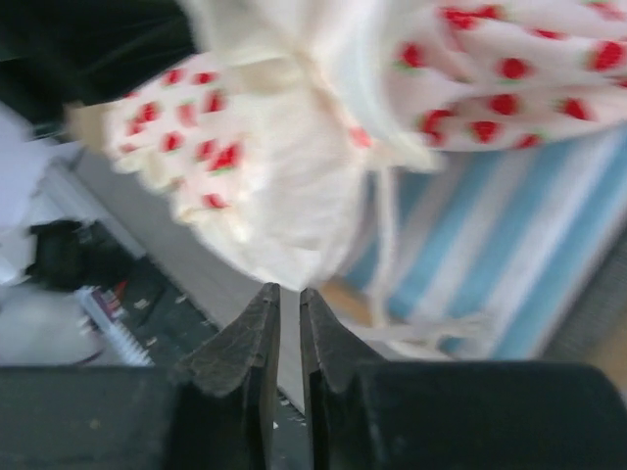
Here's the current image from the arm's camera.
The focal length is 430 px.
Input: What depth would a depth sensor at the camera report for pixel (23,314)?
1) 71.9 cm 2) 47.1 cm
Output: 1
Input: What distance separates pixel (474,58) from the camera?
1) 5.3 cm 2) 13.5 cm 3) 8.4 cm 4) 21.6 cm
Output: 4
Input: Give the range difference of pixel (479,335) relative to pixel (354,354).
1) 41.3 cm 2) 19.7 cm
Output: 2
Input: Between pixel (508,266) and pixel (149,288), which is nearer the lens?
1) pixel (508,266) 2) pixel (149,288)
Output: 1
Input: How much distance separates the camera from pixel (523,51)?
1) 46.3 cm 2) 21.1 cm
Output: 2
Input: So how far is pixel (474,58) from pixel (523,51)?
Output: 2.3 cm
